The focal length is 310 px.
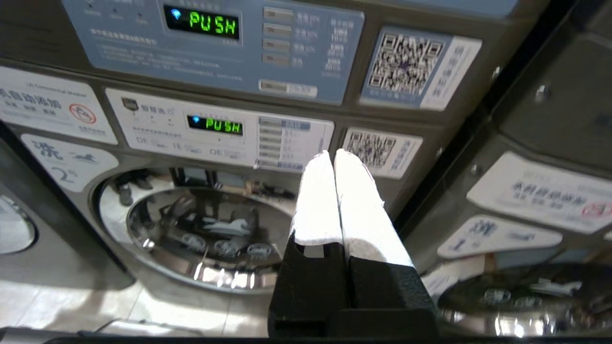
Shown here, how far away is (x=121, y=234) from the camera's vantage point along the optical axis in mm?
692

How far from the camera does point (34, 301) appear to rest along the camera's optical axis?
1.070 m

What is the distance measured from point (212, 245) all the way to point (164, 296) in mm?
513

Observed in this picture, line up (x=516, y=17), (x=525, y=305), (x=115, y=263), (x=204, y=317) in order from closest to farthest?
(x=516, y=17) → (x=525, y=305) → (x=115, y=263) → (x=204, y=317)

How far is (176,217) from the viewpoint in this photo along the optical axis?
63.8 cm

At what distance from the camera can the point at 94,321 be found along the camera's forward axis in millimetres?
1060

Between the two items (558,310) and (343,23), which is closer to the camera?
(343,23)

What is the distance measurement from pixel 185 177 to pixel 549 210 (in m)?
0.556

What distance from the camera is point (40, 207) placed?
0.681 meters

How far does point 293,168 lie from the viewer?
45.5cm

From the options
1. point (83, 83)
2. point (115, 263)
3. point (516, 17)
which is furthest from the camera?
point (115, 263)

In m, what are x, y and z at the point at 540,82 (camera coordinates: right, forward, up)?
(0.252, 0.333, 0.098)

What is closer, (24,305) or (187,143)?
(187,143)

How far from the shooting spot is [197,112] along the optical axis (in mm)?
384

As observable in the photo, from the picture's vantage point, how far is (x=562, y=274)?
23.79 inches

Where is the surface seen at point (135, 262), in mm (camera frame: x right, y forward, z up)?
(-466, 837, -242)

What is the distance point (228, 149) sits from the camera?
0.431m

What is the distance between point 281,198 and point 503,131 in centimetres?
34.3

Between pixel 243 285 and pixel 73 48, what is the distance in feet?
2.243

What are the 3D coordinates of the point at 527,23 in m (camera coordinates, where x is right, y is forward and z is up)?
(0.208, 0.292, 0.142)

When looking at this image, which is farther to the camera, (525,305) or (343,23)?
(525,305)

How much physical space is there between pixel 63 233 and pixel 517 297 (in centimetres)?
110.6

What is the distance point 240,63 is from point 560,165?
0.400 metres
